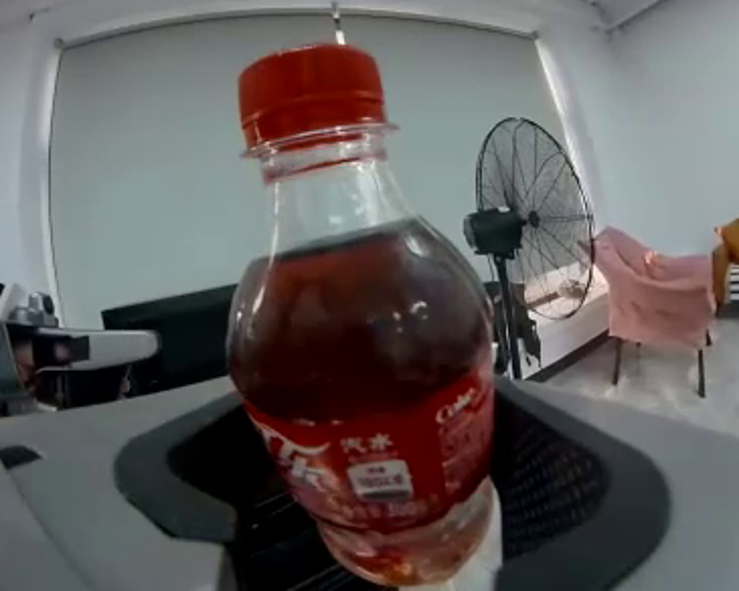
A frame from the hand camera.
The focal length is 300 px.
Length of the straight line joining pixel column 640, row 53 and pixel column 646, row 98 in meters? Reply in plain English.
Straight-line distance, pixel column 640, row 53 to pixel column 646, row 98: 0.45 m.
Pixel column 177, row 55 is how far from the camera in meters? Reply in plain English.
In this image, the depth of pixel column 177, row 55 is roughly 1.24 m.
Report the depth value at pixel column 640, row 53. Use meters. Reply in plain English.
The distance from the camera to pixel column 640, row 53 comes out to 1.63 m.
distance from camera to pixel column 646, row 98 in meters? Reply in plain English.
The camera is separated from pixel column 646, row 98 by 1.78 m.
camera distance: pixel column 630, row 336 less than pixel column 640, row 142? Answer yes or no.
Yes.
